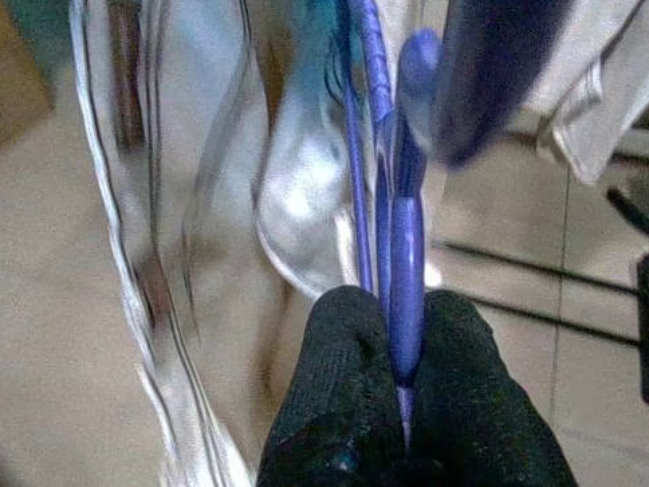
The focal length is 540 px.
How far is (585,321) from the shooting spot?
3.328 feet

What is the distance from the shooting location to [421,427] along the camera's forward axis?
0.216ft

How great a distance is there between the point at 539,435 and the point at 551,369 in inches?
38.99

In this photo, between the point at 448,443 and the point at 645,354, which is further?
the point at 645,354

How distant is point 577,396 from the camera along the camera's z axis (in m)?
0.911

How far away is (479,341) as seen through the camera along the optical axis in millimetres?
73

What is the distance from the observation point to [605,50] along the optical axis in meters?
0.679

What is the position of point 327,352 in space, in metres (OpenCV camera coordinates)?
(0.000, 0.014, 0.069)

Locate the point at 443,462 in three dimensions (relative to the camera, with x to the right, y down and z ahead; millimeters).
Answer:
(14, 25, 60)

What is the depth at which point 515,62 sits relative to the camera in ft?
0.223

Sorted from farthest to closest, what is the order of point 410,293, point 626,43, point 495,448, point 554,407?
1. point 554,407
2. point 626,43
3. point 410,293
4. point 495,448

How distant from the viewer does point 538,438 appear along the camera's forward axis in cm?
5.9

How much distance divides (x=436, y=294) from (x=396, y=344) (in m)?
0.014

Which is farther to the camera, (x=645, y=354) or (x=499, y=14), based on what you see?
(x=645, y=354)

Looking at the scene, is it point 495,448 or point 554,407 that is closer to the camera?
point 495,448

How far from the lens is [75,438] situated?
3.018 feet

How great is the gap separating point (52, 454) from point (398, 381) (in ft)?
3.306

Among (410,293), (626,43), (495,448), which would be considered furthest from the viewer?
(626,43)

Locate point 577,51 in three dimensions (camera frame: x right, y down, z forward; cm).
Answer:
(31.8, -24.1, 67.2)

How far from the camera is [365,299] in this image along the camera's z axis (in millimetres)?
81

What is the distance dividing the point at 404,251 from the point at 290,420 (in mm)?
30

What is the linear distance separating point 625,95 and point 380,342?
72.0 cm
